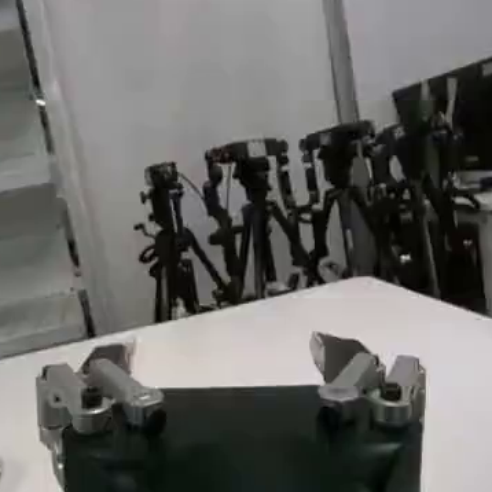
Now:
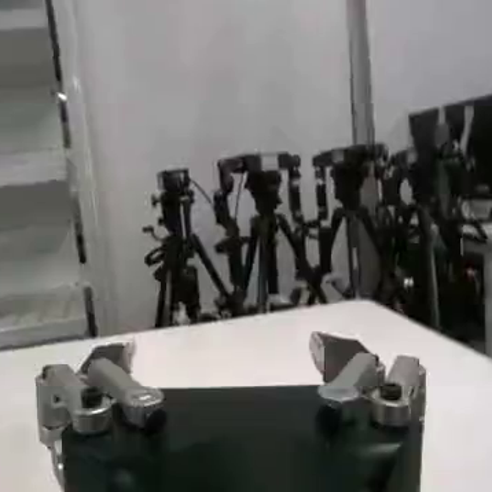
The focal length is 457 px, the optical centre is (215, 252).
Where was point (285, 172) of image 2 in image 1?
[273, 158]
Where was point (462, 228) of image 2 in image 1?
[454, 200]
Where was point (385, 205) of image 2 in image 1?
[376, 183]
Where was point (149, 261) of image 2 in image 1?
[143, 259]
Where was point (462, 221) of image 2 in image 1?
[454, 193]
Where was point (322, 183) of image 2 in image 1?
[311, 166]
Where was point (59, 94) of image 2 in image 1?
[38, 99]
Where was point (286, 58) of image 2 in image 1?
[264, 44]
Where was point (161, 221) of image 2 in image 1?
[152, 218]
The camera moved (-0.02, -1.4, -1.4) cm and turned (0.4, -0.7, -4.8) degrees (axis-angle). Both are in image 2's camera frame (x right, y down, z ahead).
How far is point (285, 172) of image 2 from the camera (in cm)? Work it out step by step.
Match in image 1: (273, 158)
Lens distortion: small
With the camera's turn undone = (273, 158) rotated by (-0.4, 0.7, 4.8) degrees = (286, 167)
Shift in y = 167 - 172 = -5 px, too small to triangulate
Depth ≈ 139.5 cm
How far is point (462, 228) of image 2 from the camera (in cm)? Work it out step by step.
Match in image 1: (454, 200)
Lens distortion: small
With the camera's turn undone = (454, 200) rotated by (-0.4, 0.7, 4.8) degrees = (464, 223)
Shift in y = 223 - 228 = -5 px, too small to triangulate
Depth ≈ 129.2 cm
